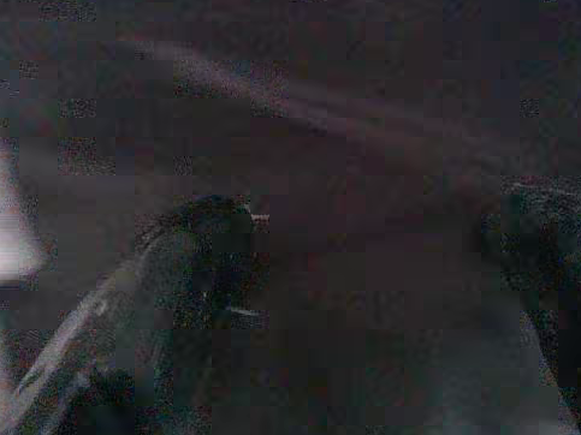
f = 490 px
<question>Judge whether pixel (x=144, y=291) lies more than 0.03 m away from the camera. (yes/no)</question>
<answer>Yes.</answer>
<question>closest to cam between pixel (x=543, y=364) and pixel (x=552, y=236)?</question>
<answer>Pixel (x=552, y=236).</answer>
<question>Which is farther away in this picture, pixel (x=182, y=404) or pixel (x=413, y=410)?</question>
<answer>Pixel (x=413, y=410).</answer>
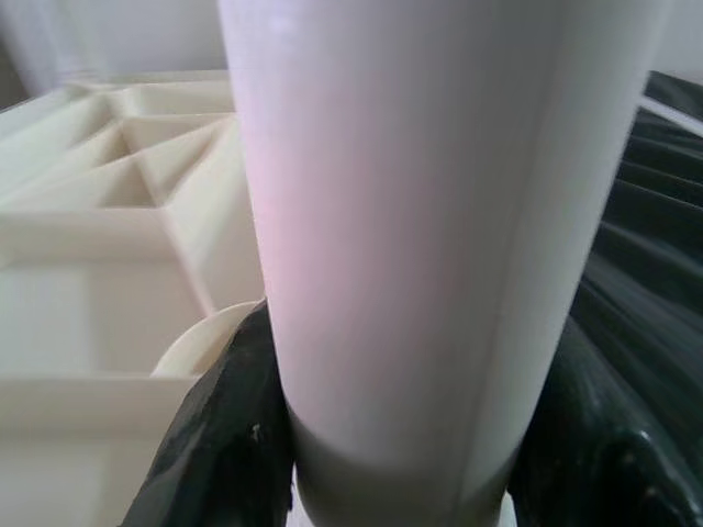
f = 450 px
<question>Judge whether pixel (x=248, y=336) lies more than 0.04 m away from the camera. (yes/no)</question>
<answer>Yes.</answer>
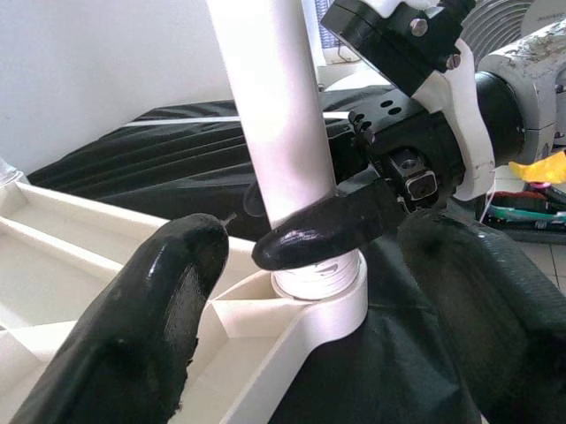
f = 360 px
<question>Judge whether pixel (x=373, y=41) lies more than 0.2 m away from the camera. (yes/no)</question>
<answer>No.</answer>
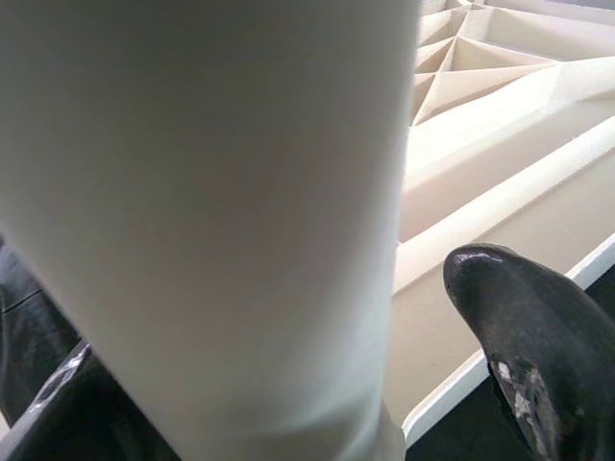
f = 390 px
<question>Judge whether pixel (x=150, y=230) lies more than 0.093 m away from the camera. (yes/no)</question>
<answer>No.</answer>
